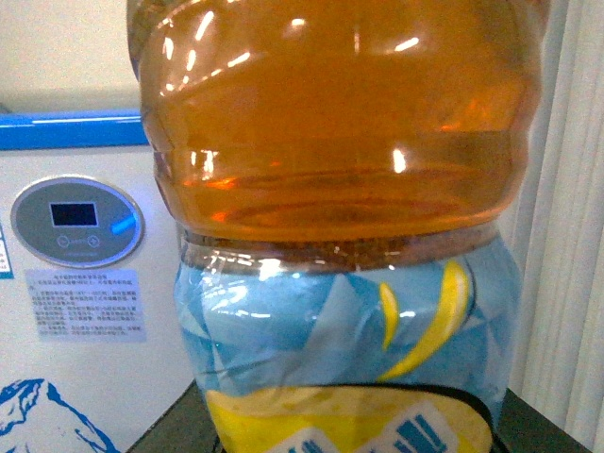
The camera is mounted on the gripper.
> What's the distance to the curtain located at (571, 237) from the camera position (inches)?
18.2 inches
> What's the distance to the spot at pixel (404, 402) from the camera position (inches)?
2.6 inches
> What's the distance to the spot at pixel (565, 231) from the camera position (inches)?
18.6 inches
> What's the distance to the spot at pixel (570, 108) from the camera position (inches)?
17.9 inches
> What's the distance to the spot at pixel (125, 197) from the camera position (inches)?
10.8 inches
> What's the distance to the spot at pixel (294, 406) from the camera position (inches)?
2.6 inches
